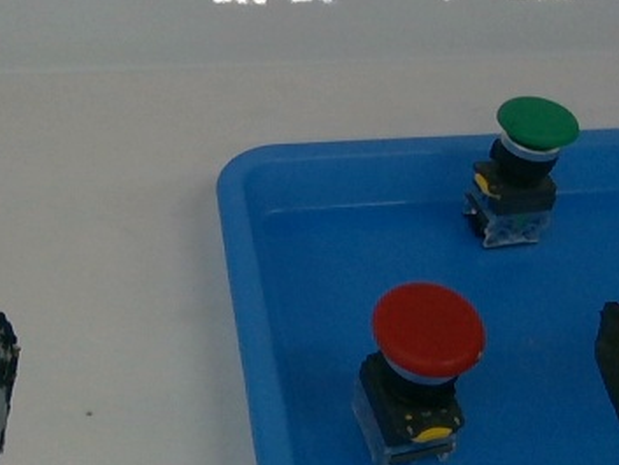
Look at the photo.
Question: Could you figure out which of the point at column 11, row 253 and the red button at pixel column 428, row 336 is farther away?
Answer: The point at column 11, row 253.

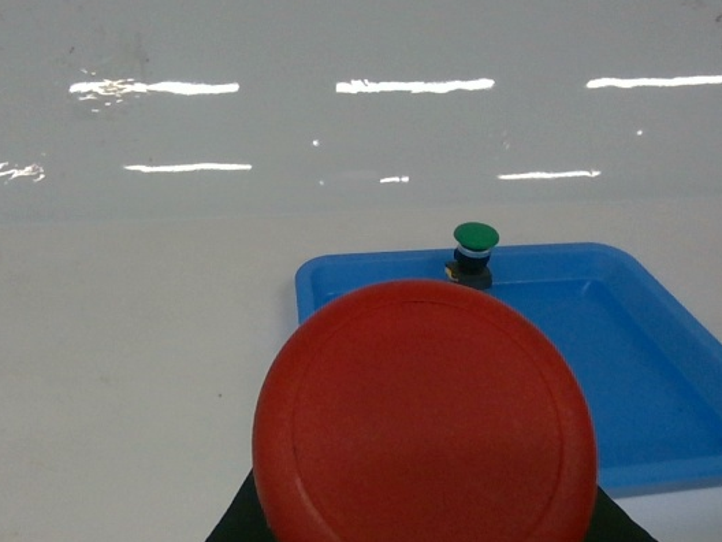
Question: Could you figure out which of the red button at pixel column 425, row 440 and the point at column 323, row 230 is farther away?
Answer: The point at column 323, row 230.

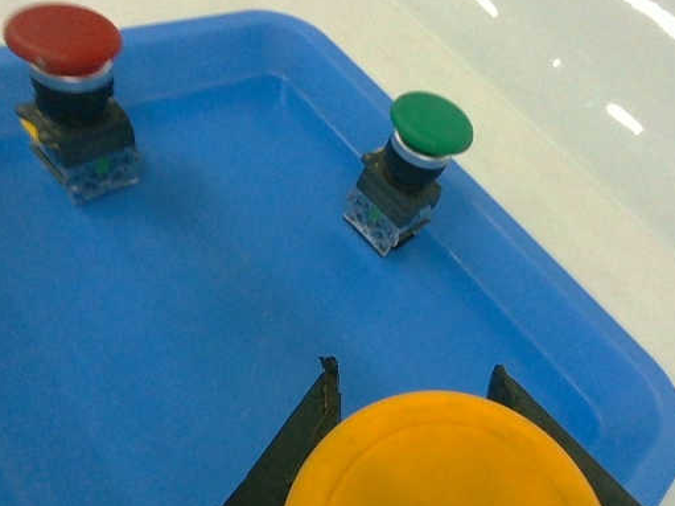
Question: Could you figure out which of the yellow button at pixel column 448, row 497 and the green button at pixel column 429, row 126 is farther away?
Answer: The green button.

